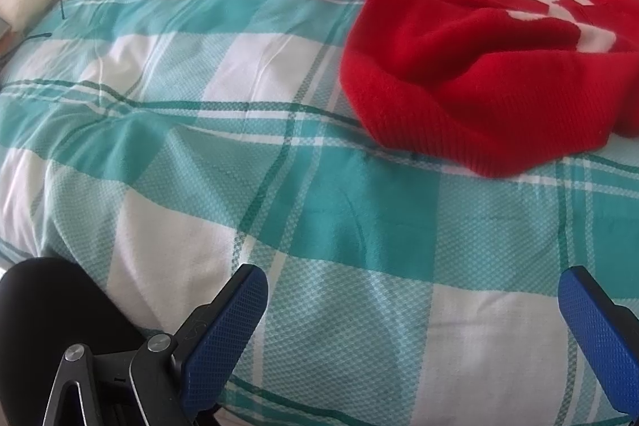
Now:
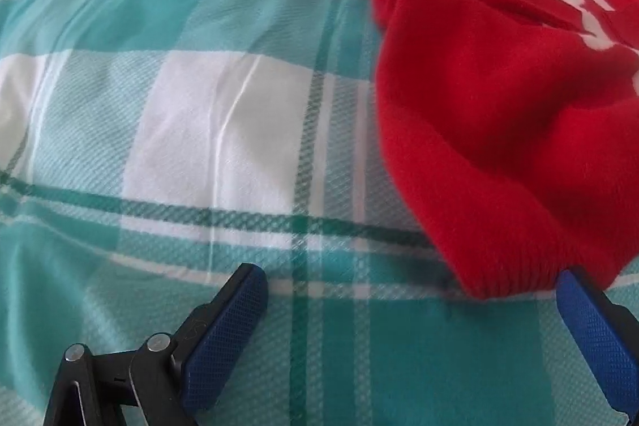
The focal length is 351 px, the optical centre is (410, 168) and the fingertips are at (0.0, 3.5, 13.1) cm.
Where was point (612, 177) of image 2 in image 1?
[504, 93]
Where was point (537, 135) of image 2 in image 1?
[453, 70]
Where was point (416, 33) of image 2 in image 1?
[377, 16]
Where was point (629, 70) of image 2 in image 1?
[570, 38]
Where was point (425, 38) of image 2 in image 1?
[383, 19]
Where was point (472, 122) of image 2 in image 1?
[402, 60]
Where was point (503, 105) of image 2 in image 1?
[426, 51]
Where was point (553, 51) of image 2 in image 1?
[473, 20]
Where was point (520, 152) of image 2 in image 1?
[436, 78]
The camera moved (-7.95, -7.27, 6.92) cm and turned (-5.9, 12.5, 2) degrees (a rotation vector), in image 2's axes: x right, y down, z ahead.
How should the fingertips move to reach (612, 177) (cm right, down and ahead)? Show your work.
In image 1: (504, 93)
Lens distortion: too large to triangulate
Depth ≈ 14.2 cm
Right of the camera ≈ 9.3 cm
Down from the camera ≈ 0.4 cm
From the fingertips = (right, down, depth) − fingertips = (9.3, 0.4, 14.2) − (0.0, 3.5, 13.1) = (9.3, -3.1, 1.1) cm
If I closed now, would that point be between the fingertips? no
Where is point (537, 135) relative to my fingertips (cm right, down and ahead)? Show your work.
In image 1: (453, 70)
Lens distortion: small
Without the rotation = (453, 70) rotated by (5.9, -12.5, -2) degrees = (372, 30)
Disparity in x = 372 − 537 = -165 px
Pixels from centre = 372 − 410 = -38 px
Depth = (focal length × move right − pixels from centre × move ahead) / disparity = (351 × (-7.95) − (-38) × 6.92) / (-165) = (-2790.45 − (-262.96)) / (-165) = -2527.49 / (-165) = 15.3 cm
Right of the camera ≈ 5.8 cm
Down from the camera ≈ -1.5 cm
From the fingertips = (right, down, depth) − fingertips = (5.8, -1.5, 15.3) − (0.0, 3.5, 13.1) = (5.8, -5.0, 2.2) cm
If I closed now, would that point be between the fingertips? no
